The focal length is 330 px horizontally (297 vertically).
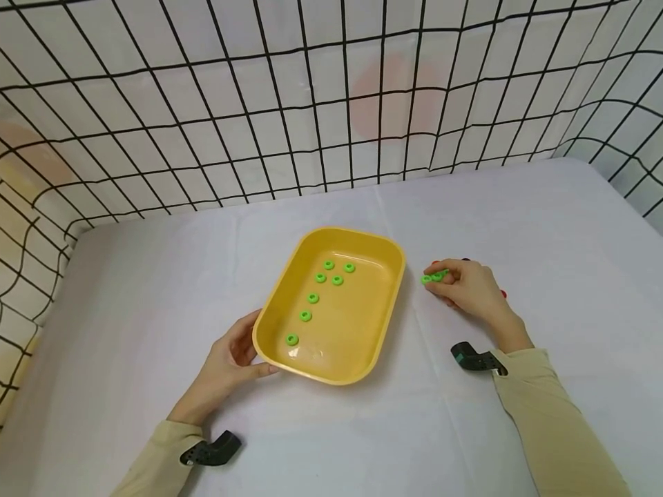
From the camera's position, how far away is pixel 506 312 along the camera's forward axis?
0.42 meters

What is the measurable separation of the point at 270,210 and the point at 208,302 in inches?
8.66

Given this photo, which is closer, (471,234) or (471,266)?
(471,266)

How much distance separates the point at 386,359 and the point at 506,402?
0.15 metres

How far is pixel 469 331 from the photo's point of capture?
462mm

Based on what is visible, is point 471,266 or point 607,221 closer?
point 471,266

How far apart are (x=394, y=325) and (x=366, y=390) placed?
0.11m

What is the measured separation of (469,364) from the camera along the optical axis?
425mm

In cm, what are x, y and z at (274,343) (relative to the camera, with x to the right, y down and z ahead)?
(-8.1, 14.8, 46.6)

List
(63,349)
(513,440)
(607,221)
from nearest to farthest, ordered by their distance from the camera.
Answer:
(513,440), (63,349), (607,221)

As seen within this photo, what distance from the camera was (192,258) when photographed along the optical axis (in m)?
0.59

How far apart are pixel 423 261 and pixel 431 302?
0.256ft

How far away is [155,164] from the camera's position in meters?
0.55

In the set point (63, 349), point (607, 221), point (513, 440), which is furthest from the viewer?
point (607, 221)

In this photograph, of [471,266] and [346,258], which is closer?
[471,266]

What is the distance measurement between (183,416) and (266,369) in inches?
4.22

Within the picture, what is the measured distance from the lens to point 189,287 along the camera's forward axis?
560 millimetres

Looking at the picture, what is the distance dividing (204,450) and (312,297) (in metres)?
0.25

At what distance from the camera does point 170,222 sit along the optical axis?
63.7cm

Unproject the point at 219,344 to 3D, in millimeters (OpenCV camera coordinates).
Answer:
(-142, 136, 420)

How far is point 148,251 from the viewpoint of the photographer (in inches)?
23.66

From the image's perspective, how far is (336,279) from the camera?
0.53 metres

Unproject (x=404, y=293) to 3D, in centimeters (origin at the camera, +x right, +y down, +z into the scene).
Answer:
(11.1, 7.7, 51.4)
